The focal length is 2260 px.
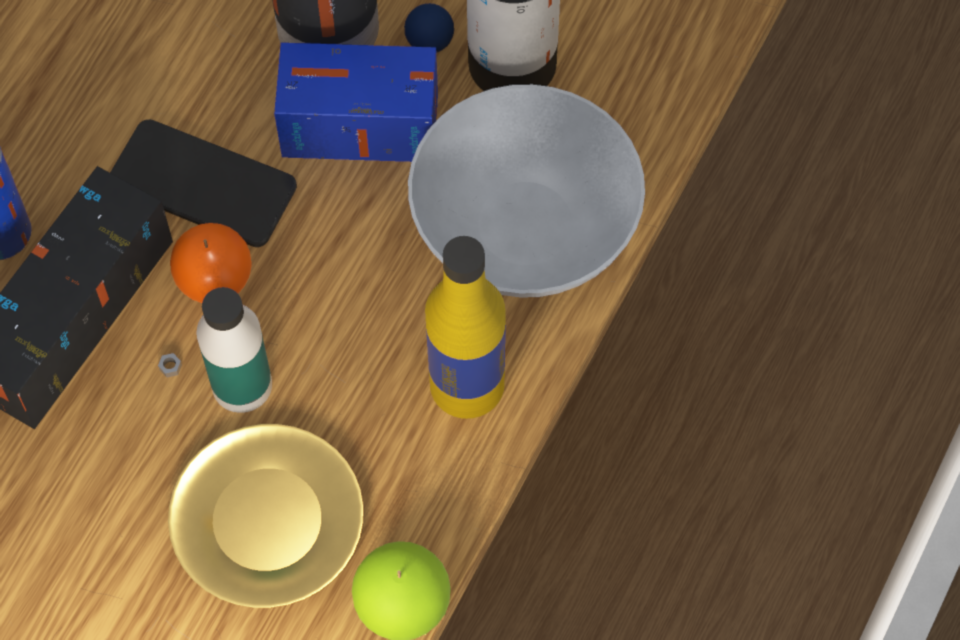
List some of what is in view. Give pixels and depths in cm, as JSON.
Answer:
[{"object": "bowl", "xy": [529, 187], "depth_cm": 187.8}, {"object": "bottle", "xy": [233, 352], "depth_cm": 170.0}]

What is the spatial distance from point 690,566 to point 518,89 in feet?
2.54

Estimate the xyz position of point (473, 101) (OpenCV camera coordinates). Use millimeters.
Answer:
(-5, -179, 1844)

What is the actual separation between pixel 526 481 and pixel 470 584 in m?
0.13

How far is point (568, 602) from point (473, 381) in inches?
29.48

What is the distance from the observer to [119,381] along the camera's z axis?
1.81m

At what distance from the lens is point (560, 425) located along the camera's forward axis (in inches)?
98.90

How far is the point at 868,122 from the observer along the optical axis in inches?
105.27

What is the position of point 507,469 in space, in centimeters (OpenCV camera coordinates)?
(2.2, 11.8, 177.6)

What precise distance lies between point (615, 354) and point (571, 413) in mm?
88

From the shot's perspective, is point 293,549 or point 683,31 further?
point 683,31

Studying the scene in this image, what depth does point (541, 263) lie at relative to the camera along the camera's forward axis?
72.76 inches

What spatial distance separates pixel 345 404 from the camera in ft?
5.91

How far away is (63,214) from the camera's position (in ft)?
5.88

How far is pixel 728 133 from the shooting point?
8.755 feet

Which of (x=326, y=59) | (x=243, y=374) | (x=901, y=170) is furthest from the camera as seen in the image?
(x=901, y=170)

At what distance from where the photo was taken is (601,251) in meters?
1.83

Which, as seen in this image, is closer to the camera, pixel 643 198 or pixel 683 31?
pixel 643 198
